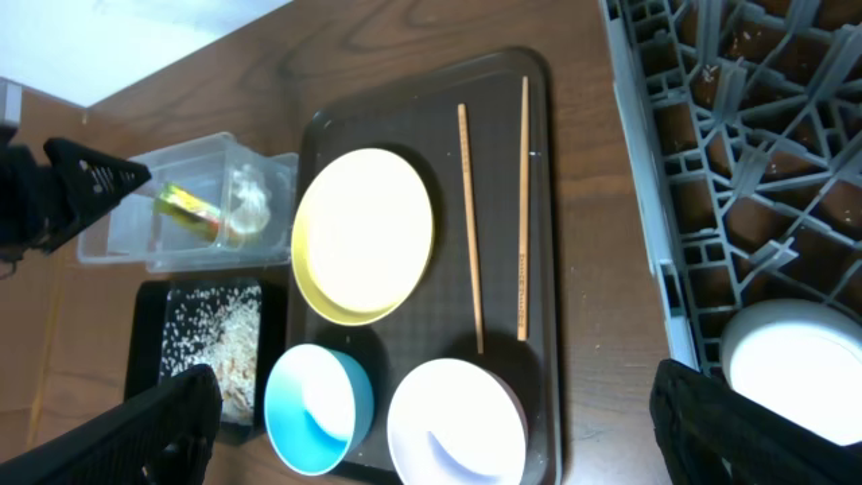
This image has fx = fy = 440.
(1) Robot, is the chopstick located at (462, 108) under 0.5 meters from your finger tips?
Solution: yep
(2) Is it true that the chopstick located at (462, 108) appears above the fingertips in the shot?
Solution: yep
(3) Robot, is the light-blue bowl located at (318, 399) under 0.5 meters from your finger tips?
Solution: yep
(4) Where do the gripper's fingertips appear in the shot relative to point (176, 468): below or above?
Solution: above
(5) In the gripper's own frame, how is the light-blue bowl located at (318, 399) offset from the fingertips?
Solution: 0.115 meters to the left, then 0.269 meters down, then 0.273 meters forward
